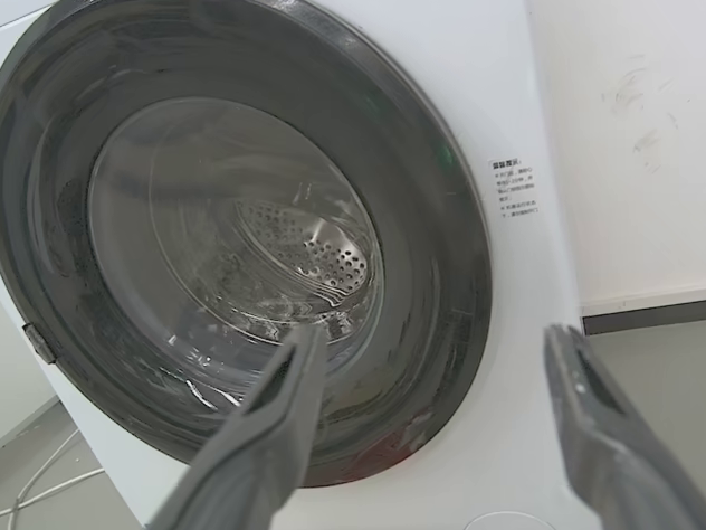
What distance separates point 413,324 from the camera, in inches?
approx. 18.7 inches
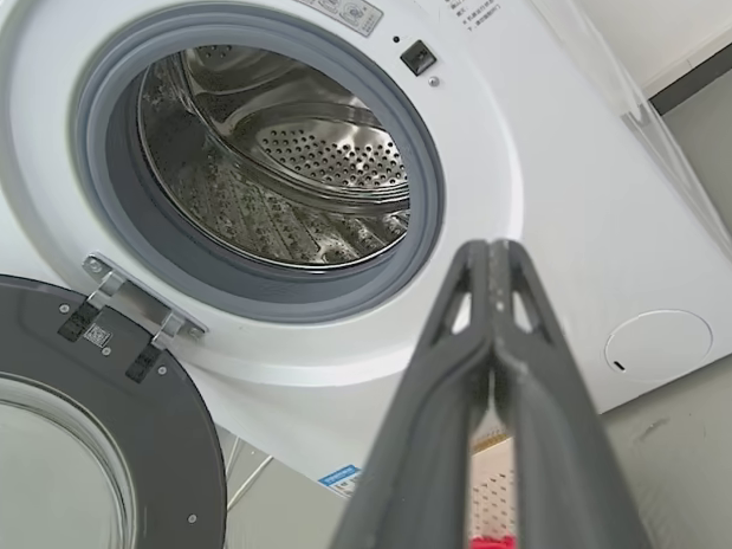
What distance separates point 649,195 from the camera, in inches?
approx. 18.5 inches
